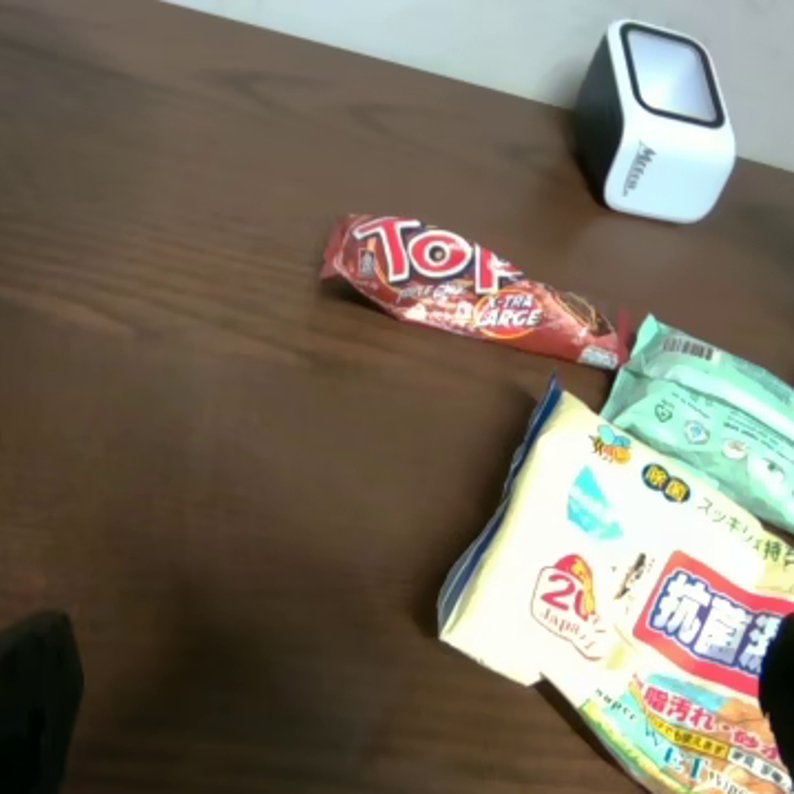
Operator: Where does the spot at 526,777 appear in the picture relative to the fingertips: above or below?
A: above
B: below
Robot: B
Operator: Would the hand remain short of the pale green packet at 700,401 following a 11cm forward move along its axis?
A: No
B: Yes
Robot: B
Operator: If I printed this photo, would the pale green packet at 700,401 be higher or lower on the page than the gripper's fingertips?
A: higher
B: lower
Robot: A
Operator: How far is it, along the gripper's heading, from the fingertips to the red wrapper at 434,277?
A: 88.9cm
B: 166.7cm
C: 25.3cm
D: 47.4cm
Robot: C
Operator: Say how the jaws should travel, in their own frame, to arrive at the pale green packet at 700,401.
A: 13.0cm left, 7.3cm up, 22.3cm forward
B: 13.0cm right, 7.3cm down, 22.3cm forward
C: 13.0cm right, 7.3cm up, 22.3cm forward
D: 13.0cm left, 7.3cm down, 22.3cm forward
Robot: B
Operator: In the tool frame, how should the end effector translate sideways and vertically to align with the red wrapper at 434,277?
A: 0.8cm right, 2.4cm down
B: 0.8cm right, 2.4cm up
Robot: A
